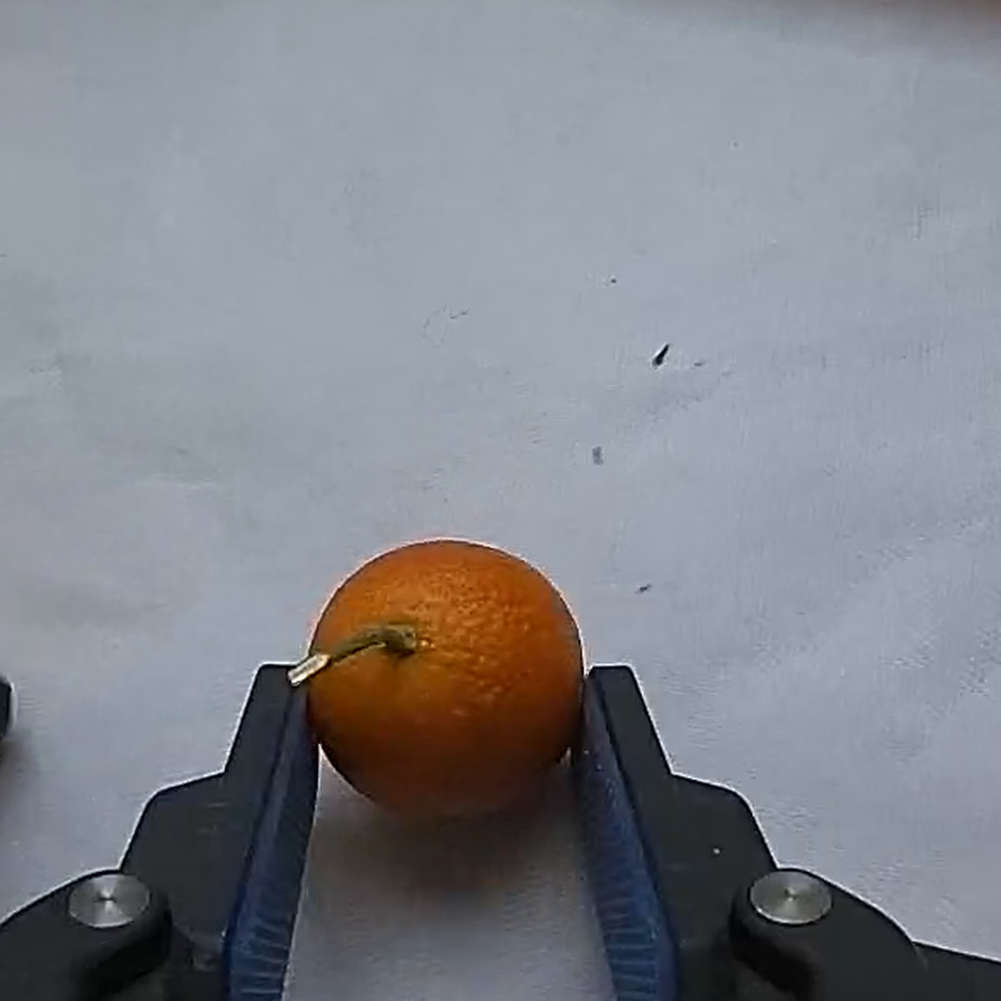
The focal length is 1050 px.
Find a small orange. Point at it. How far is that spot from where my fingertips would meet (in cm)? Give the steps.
Where the fingertips would meet: at (430, 722), depth ≈ 12.9 cm
Small orange: at (448, 688), depth ≈ 10.8 cm
Ahead = object depth − fingertip depth = 10.8 − 12.9 = -2.1 cm
Right of the fingertips ≈ 0.2 cm
Down from the fingertips ≈ -1.0 cm
Straight-line distance = √(ahead² + right² + down²) = √((-2.1)² + 0.2² + (-1.0)²) = 2.3 cm
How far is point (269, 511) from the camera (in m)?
0.156
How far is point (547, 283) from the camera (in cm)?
16.6
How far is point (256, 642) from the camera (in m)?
0.145
